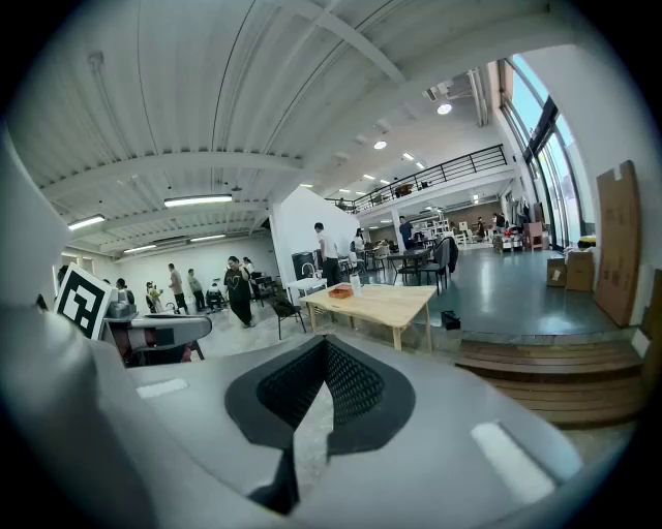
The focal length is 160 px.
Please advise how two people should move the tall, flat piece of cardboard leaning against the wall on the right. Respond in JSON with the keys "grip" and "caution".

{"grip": "One person should hold each side edge, keeping the sheet upright.", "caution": "Watch the nearby wooden steps and avoid bending the cardboard."}

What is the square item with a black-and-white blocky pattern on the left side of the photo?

A fiducial marker tag.

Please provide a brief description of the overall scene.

The photo shows a spacious, bright indoor area with white walls, a ribbed white ceiling and an upper level bordered by a dark railing. Several people are standing or walking about among tables and chairs. Tall windows and cardboard items are visible on the right, near a set of wooden steps.

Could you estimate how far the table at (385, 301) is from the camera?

1.29m

